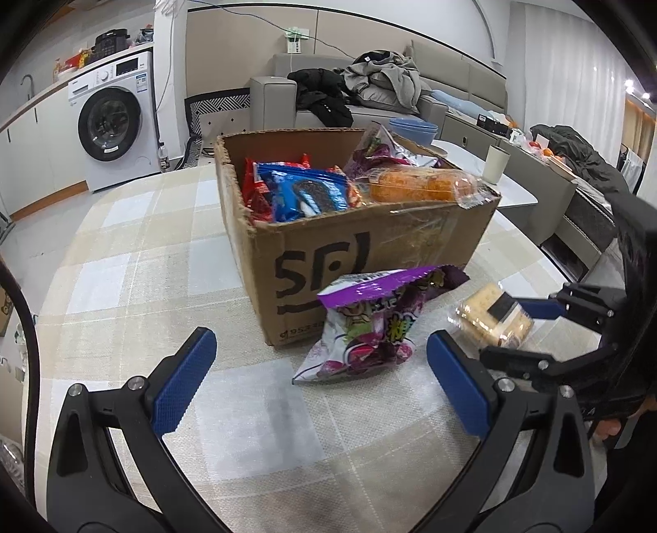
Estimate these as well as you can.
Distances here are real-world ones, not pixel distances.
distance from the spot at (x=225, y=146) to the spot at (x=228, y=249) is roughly 5.0 in
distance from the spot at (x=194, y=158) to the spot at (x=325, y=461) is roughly 87.5 in
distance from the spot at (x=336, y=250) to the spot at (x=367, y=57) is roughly 96.6 in
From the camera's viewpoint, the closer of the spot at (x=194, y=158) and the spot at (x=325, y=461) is the spot at (x=325, y=461).
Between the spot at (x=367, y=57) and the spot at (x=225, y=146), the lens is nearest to the spot at (x=225, y=146).
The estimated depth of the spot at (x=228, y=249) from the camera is 11.9 in.
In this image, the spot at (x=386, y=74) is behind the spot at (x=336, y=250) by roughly 59.8 in.
